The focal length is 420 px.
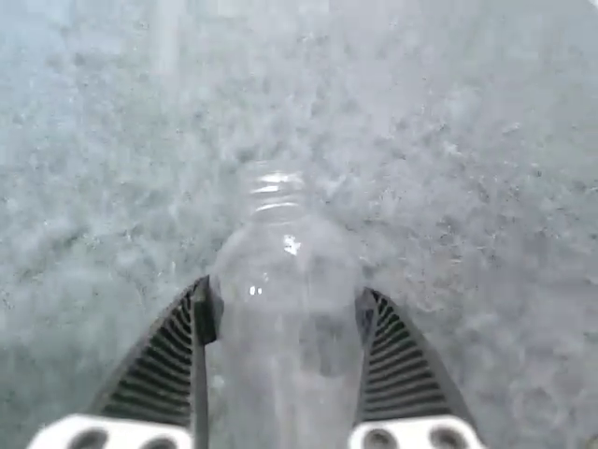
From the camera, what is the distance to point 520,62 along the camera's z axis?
0.907ft

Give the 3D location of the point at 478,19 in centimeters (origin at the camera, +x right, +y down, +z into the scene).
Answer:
(11.8, -14.2, 29.1)

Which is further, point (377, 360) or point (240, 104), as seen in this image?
point (240, 104)

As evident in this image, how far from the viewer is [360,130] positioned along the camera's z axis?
0.237 metres

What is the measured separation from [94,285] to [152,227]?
3.6 cm

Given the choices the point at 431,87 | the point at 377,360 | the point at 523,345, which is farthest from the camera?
the point at 431,87

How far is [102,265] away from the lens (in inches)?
7.54

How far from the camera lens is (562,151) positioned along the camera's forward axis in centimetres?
24.6

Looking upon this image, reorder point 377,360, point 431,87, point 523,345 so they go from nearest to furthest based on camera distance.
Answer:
point 377,360 → point 523,345 → point 431,87

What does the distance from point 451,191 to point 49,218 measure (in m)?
0.202

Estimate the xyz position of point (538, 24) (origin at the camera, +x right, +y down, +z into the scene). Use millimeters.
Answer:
(161, -140, 294)

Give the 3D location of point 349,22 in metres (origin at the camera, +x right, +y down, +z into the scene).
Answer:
(0.028, -0.131, 0.275)

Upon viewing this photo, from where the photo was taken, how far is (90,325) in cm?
18.0

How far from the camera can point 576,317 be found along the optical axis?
204 millimetres

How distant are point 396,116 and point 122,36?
0.556 ft

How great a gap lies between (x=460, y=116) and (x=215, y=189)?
0.491ft

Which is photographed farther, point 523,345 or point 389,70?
point 389,70

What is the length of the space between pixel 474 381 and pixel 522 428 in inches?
1.05

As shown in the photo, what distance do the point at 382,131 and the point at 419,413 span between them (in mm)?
180

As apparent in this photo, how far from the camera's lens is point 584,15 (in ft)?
0.999

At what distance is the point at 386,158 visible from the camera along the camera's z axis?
0.231 m

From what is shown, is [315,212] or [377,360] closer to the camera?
[377,360]

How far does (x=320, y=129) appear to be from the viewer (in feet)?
0.770
